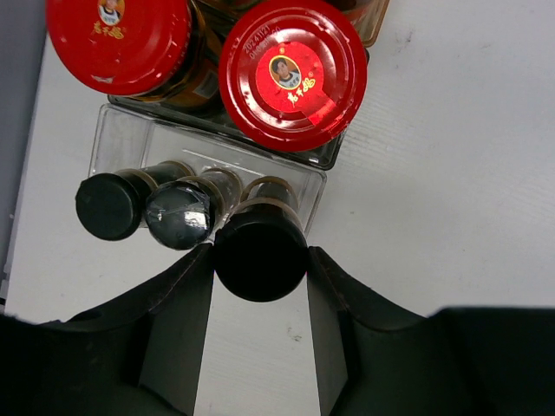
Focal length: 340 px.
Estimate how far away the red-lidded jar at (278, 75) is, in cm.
14.8
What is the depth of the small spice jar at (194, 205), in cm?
19.4
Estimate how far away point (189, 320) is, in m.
0.104
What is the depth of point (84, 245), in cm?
31.8
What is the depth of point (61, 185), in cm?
30.9
